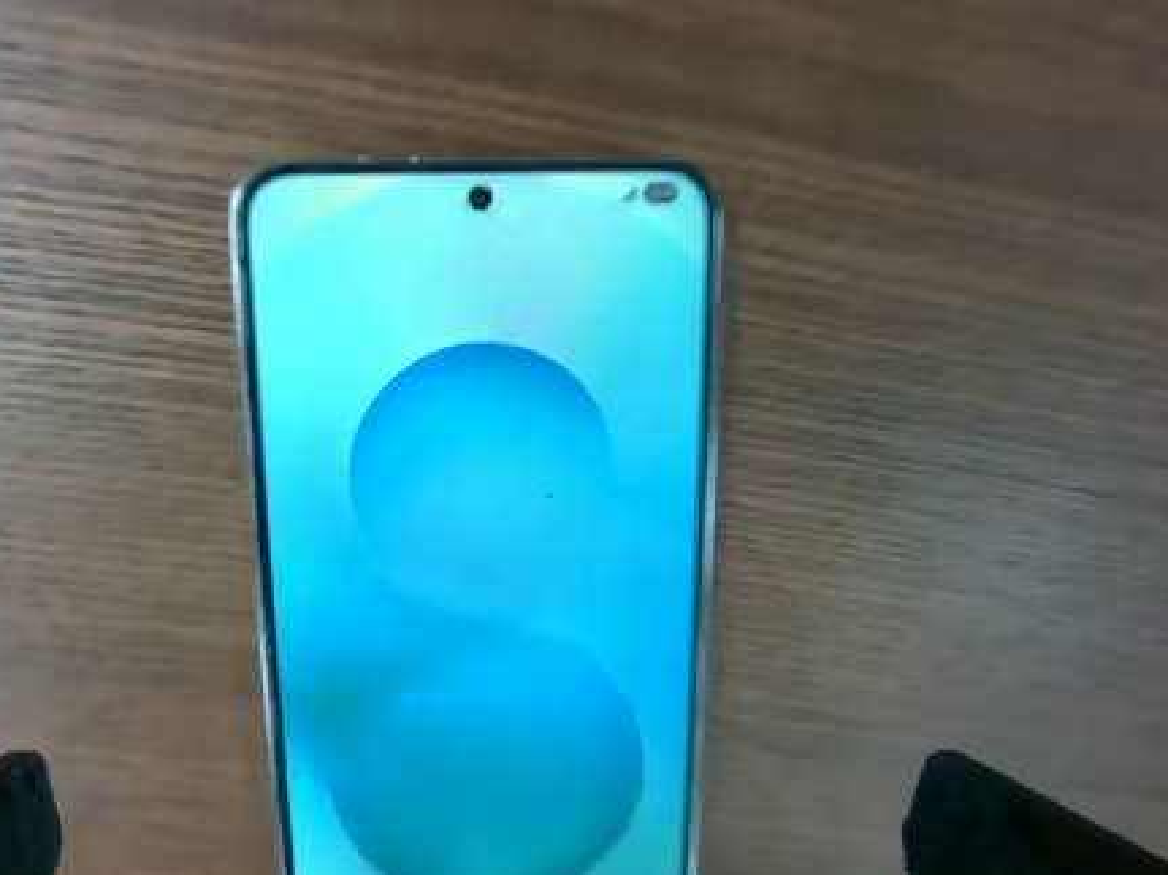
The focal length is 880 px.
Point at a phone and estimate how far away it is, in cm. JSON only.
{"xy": [478, 299], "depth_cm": 13.0}
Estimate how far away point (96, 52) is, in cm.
12.8
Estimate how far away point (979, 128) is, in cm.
14.0
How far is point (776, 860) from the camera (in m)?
0.17
